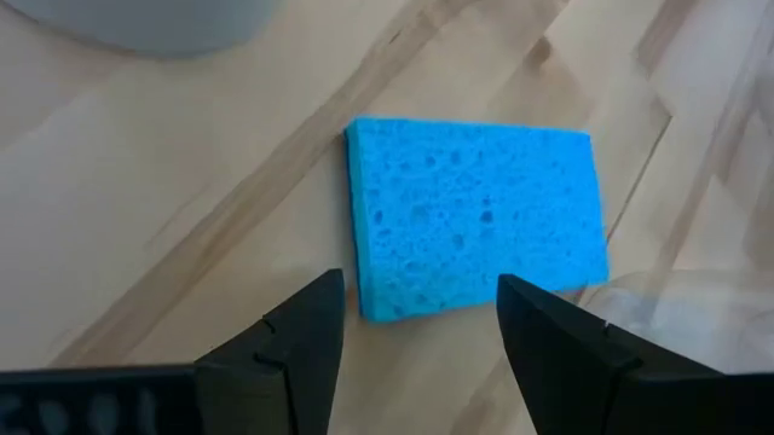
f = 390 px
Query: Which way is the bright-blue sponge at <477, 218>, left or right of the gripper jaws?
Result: Right
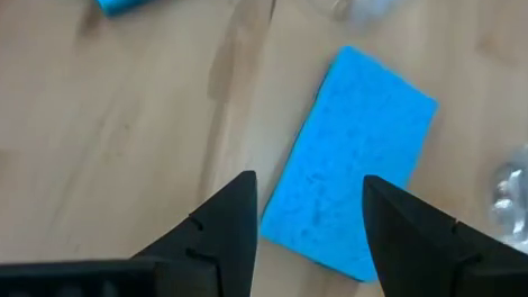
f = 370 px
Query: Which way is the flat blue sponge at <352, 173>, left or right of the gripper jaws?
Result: Right
